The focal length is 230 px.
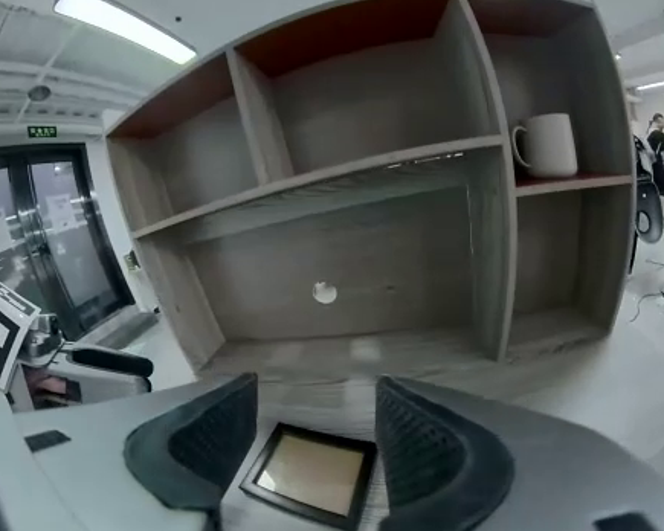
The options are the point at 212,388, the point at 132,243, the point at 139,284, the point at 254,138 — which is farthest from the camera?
the point at 139,284

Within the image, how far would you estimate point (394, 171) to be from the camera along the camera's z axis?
1.170 ft

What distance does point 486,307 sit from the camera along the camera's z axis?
1.176 feet

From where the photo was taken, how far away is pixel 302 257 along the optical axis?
1.503 feet

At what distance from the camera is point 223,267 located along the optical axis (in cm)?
49.8

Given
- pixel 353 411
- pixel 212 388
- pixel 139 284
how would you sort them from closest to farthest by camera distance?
pixel 212 388, pixel 353 411, pixel 139 284

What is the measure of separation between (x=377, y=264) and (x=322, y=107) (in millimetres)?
303

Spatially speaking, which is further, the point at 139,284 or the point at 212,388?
the point at 139,284

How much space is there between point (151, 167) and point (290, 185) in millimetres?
383

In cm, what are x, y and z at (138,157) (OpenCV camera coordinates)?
(-40.5, -22.9, 36.4)

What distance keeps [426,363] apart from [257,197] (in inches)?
15.19

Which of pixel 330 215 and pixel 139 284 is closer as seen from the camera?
pixel 330 215

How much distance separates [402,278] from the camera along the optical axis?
1.440 ft

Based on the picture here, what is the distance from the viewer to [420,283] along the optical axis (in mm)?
435

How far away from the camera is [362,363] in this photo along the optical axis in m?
0.415

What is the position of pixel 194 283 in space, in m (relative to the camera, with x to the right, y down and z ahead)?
(-0.332, 0.043, 0.502)

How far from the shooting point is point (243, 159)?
1.324 feet

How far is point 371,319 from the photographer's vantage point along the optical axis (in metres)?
0.482

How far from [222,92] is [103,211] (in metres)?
3.629

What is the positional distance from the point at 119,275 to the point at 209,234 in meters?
3.456

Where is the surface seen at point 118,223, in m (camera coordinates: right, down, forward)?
(-2.908, -0.577, 2.386)

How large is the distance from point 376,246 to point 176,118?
0.478 meters
